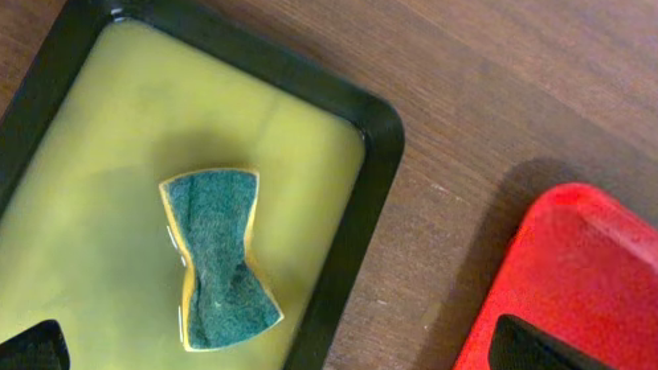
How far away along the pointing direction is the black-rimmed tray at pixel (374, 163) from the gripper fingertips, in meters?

0.17

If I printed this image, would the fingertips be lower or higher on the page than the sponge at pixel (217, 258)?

lower

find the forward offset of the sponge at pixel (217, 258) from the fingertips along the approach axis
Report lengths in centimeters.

11

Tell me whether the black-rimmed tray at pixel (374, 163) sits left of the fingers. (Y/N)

N

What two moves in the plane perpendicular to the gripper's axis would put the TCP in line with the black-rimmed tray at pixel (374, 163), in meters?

0.05 to the right, 0.03 down

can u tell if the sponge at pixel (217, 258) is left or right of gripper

left

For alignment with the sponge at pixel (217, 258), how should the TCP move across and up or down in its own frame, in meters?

0.03 to the left, 0.06 down

